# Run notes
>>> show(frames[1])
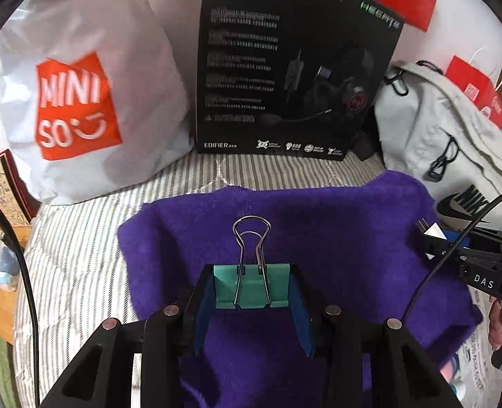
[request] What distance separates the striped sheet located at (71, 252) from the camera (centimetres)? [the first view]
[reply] ~15.3 cm
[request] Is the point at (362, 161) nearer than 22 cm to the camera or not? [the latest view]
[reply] no
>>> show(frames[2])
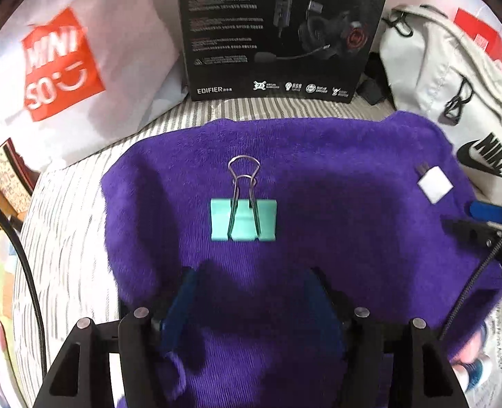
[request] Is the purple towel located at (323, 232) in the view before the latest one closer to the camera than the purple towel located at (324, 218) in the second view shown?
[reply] no
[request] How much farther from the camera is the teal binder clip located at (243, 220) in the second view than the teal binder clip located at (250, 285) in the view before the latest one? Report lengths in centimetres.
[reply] 2.4 cm
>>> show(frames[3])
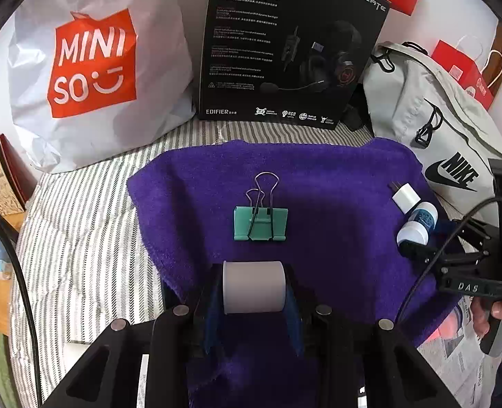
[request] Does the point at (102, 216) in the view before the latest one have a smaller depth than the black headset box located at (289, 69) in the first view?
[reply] yes
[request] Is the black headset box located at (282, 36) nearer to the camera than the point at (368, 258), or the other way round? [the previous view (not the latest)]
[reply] the point at (368, 258)
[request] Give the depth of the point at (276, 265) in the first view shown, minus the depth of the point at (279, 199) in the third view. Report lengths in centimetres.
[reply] -8.8 cm
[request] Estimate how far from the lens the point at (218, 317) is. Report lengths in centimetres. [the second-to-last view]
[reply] ~11.2 cm
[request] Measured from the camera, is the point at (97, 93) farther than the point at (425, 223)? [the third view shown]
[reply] no
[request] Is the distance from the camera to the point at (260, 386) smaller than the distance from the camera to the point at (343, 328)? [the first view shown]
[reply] no
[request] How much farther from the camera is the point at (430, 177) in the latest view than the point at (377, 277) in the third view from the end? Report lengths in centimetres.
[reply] 7.7 cm
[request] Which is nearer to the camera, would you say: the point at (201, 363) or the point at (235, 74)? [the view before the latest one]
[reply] the point at (201, 363)
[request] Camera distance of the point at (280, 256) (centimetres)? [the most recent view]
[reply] ~16.2 cm
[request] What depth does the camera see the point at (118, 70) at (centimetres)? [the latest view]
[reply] ~11.1 cm
